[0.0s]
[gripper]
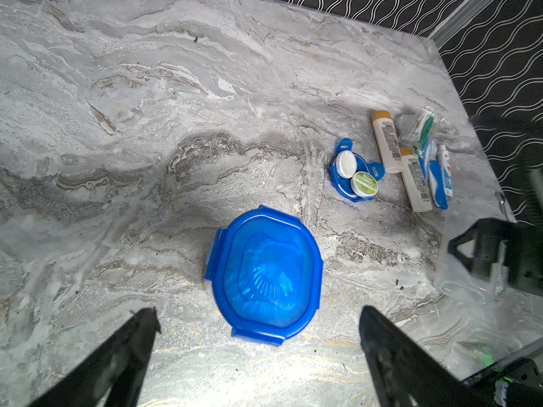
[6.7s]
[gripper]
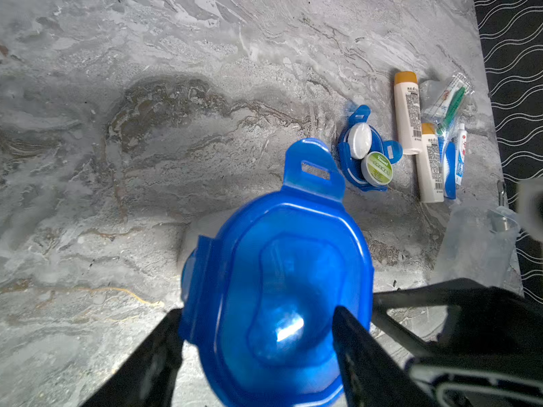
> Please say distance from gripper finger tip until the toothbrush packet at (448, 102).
44.3cm in a straight line.
